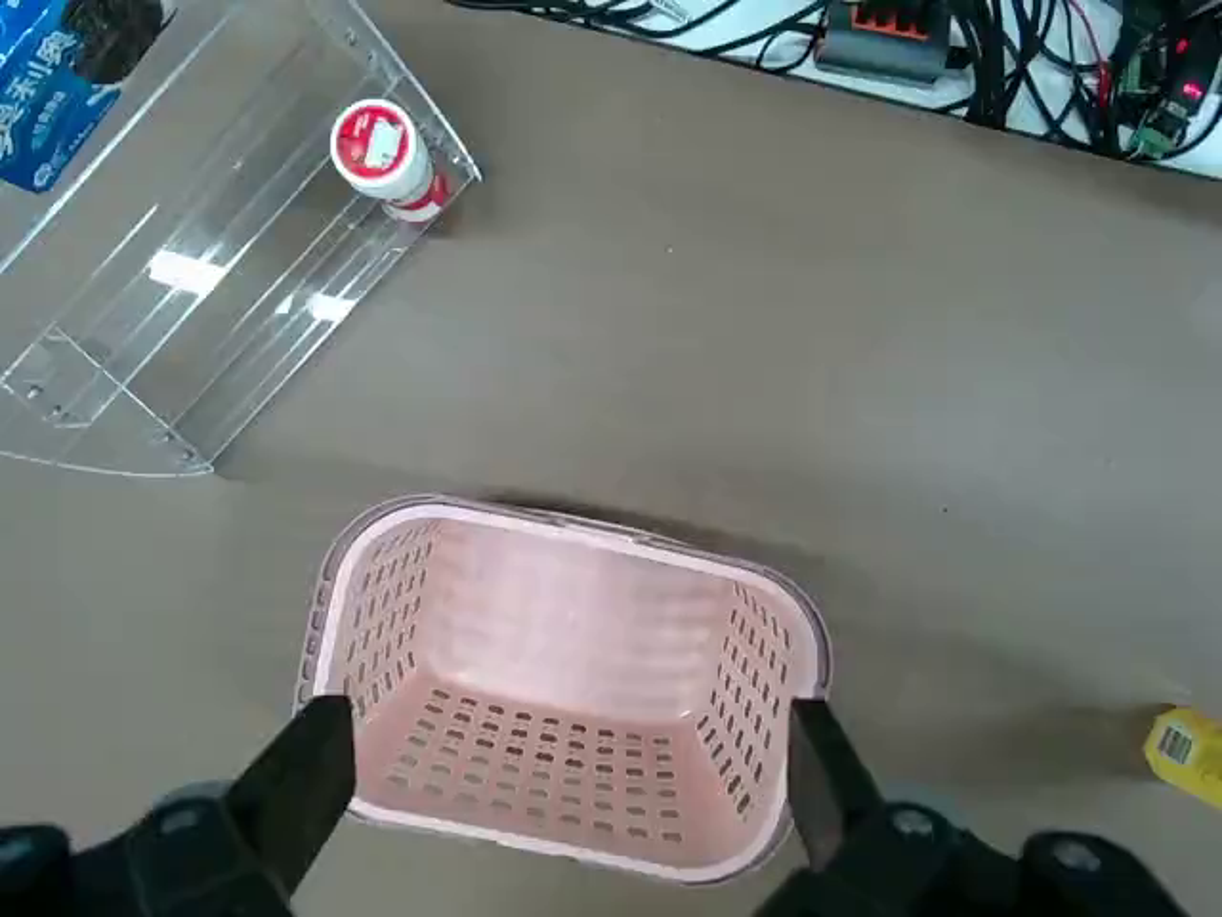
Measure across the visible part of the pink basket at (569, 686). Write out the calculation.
Real span ≈ 20.1 cm
Opposite edges: (532, 849), (593, 522)
Span in the image = √((593 - 532)² + (849 - 522)²) = 333 px
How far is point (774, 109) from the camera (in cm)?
56.9
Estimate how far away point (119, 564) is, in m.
0.593
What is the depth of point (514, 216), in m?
0.573
